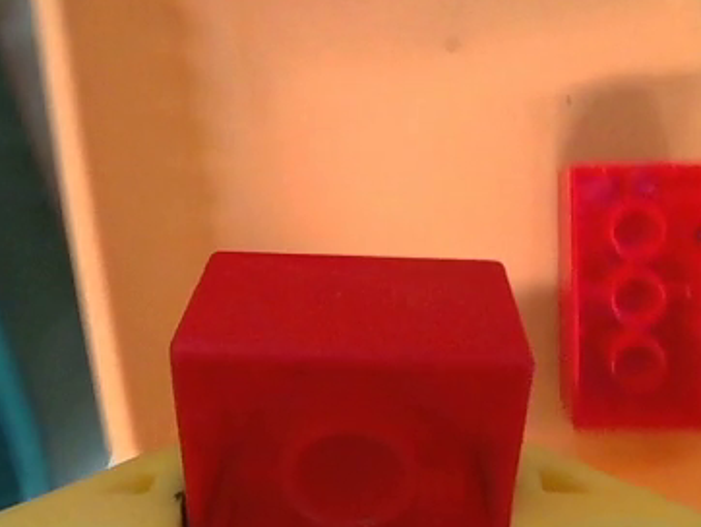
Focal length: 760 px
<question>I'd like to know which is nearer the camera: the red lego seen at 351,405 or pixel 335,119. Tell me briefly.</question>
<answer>It's the red lego seen at 351,405.</answer>
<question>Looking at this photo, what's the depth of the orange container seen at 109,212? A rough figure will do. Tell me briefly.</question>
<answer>Looks like 17 cm.</answer>
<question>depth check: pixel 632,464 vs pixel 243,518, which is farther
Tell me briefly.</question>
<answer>Pixel 632,464, it's more distant.</answer>
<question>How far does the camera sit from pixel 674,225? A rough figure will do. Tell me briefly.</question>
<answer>About 18 cm from the camera.</answer>
